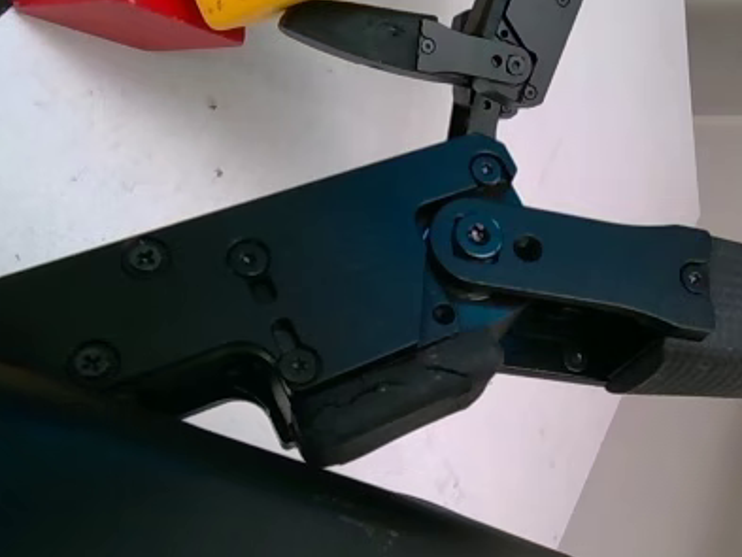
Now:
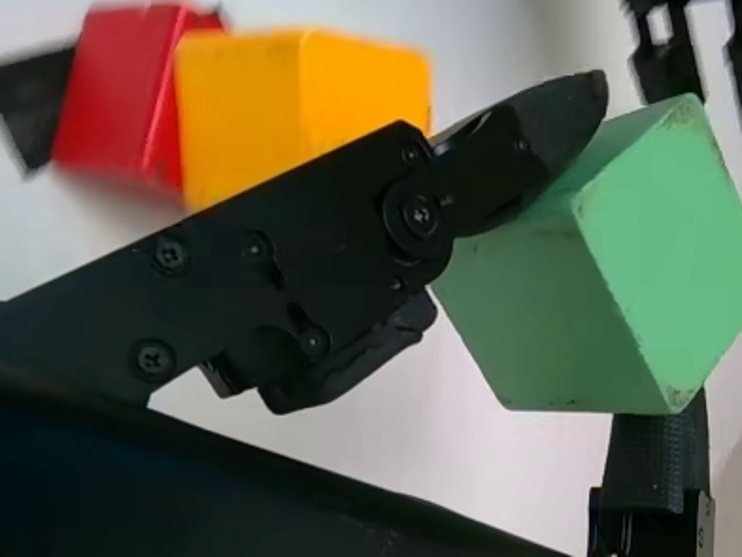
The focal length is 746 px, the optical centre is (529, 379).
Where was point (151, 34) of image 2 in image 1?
out of view
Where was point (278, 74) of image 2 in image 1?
out of view
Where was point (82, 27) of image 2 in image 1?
out of view
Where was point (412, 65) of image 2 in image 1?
out of view
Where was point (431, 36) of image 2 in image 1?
out of view
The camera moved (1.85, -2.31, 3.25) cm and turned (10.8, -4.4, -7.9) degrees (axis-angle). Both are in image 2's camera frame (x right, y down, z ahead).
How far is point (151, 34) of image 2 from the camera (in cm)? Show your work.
Same point in image 1: out of view, so can't triangulate
Depth by eye ~ 20.0 cm
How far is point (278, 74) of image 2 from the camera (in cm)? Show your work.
Same point in image 1: out of view, so can't triangulate
Depth by eye ~ 17.6 cm
